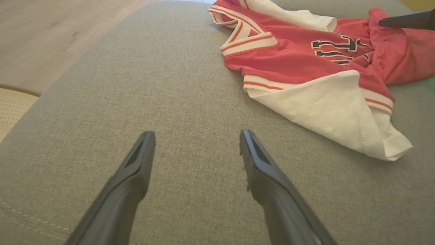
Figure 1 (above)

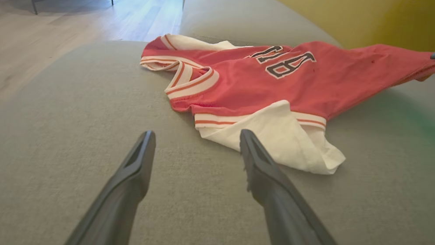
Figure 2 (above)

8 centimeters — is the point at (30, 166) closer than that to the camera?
No.
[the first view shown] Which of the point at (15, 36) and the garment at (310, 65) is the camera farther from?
point at (15, 36)
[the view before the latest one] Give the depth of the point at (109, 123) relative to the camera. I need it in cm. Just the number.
19.6
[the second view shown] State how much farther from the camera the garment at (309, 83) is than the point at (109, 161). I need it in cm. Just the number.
9.1
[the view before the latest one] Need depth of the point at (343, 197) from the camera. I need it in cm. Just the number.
18.8
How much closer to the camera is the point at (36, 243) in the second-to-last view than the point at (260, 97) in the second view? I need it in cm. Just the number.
12.5
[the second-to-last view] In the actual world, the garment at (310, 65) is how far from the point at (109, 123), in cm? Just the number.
22.1
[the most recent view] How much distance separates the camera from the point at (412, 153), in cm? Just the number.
27.6
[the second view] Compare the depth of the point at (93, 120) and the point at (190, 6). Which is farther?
point at (190, 6)
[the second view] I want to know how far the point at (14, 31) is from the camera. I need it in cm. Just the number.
116.1
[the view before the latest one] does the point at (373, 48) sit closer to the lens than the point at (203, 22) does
Yes.
